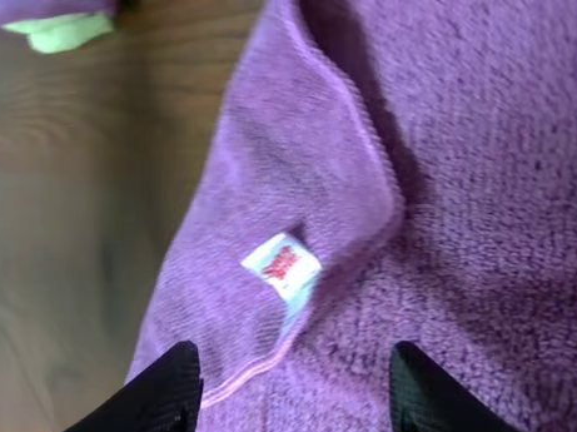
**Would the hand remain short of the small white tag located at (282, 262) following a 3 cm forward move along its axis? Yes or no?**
Yes.

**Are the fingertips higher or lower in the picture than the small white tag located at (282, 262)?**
Lower.

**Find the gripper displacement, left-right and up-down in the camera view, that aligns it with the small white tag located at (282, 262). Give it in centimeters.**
left 0.3; up 0.1

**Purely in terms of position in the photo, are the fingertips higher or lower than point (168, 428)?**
Higher.

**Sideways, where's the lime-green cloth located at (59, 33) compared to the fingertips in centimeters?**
left 17.6

